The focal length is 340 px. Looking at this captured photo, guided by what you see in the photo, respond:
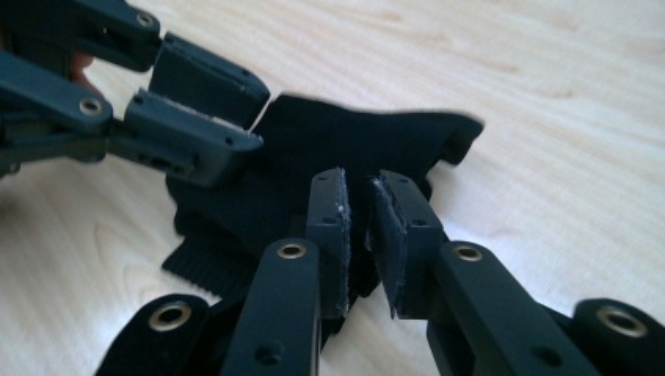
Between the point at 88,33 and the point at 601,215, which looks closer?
the point at 88,33

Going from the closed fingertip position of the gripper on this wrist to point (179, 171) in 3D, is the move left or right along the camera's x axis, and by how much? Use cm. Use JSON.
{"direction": "left", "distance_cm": 5.7}

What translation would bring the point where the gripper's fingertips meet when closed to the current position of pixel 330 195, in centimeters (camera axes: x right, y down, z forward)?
(-0.9, -0.5, -2.6)

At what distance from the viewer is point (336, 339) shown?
13.4 centimetres

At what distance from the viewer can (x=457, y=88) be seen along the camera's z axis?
0.198 metres

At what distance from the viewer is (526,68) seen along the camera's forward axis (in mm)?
203

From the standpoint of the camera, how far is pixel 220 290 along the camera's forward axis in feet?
0.441

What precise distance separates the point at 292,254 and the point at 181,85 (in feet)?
0.302

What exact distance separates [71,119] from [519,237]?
16.7 centimetres

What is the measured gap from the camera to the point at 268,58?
22.3 centimetres

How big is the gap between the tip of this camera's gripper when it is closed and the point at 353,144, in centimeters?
3.4

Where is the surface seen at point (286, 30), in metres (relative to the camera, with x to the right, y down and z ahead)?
(-0.032, -0.110, 0.237)

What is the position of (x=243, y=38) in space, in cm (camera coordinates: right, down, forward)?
(-6.1, -10.4, 23.6)

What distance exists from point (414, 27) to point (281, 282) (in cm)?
22.0

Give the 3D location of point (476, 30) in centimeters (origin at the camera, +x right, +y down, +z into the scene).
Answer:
(9.5, -10.3, 22.3)

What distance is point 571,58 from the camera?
204 millimetres

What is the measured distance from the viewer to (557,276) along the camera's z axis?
0.459 feet

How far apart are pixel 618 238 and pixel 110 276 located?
0.226m

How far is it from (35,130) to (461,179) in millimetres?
160

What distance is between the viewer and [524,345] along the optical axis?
4.7 cm

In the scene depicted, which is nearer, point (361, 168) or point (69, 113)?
point (69, 113)

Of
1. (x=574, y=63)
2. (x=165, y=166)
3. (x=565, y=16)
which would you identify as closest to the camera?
(x=165, y=166)

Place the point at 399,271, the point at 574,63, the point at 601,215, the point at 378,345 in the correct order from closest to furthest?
the point at 399,271 → the point at 378,345 → the point at 601,215 → the point at 574,63

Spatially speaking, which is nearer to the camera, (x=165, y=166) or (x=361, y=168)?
(x=165, y=166)

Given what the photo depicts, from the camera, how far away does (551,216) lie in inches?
6.05

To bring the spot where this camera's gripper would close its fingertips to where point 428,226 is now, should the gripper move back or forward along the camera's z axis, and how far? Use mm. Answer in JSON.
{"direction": "back", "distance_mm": 39}

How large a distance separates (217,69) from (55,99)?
0.174 ft
